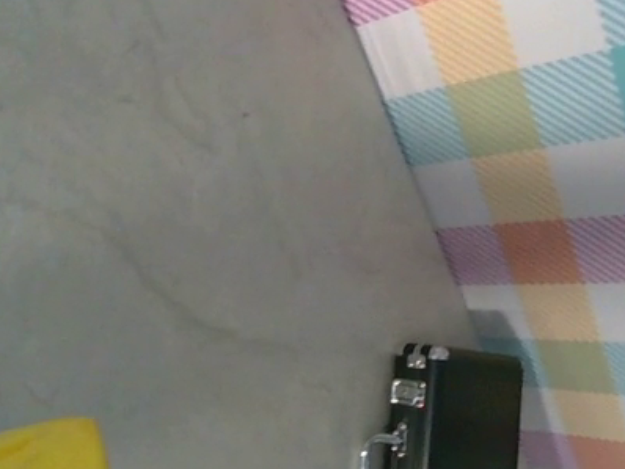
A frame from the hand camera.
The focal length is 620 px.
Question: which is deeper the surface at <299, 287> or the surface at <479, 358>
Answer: surface at <479, 358>

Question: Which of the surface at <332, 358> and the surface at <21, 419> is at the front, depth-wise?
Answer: surface at <21, 419>

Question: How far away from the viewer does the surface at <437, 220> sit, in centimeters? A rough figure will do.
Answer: 76

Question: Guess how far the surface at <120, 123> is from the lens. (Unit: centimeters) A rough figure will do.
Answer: 47

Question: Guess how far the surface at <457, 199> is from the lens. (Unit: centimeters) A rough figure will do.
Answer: 72

